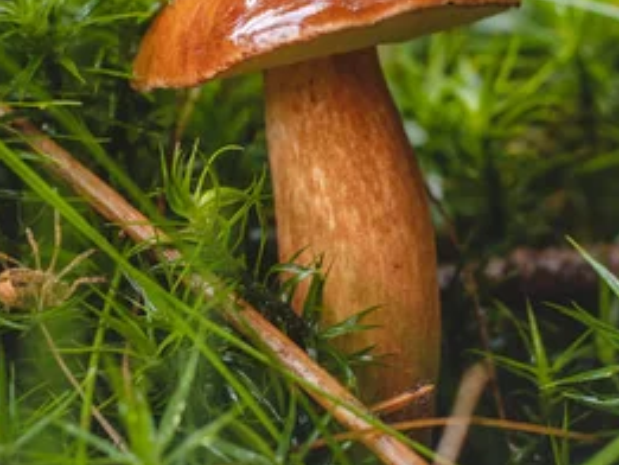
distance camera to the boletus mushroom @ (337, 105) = 17 centimetres
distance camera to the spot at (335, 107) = 17 centimetres
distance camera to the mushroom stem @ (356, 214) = 17 centimetres
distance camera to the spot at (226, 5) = 15 centimetres
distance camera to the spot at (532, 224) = 20 centimetres
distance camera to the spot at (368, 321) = 16 centimetres
